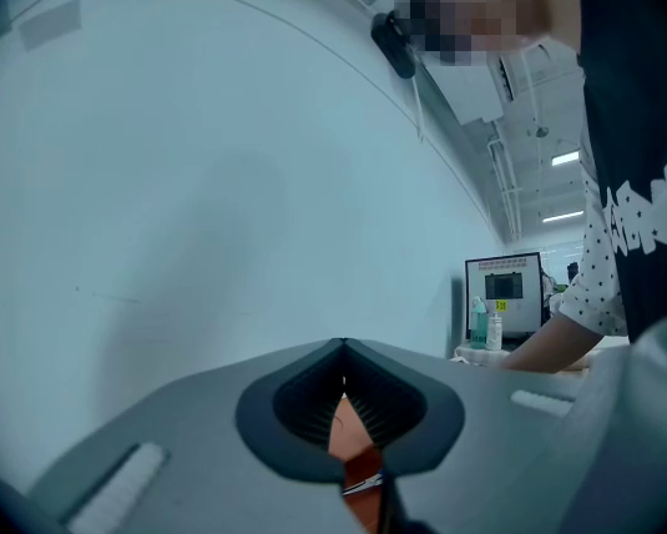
In camera coordinates, the spot at [261, 136] has a depth of 402 mm.
From the viewpoint of this photo, the spot at [384, 303] is 640 mm away.
The spot at [349, 186] is at a depth of 582 mm.
The spot at [246, 277] has a depth from the camera of 377 mm.
Of the spot at [451, 139] and the spot at [221, 250], the one in front from the camera's view is the spot at [221, 250].
The range from the camera to the spot at [382, 107] is 788 mm.
In the real scene, the spot at [451, 139] and the spot at [382, 107] are separated by 1840 mm, point to point.
A straight line from the spot at [261, 136] to the spot at [349, 186] would be 311 mm long.
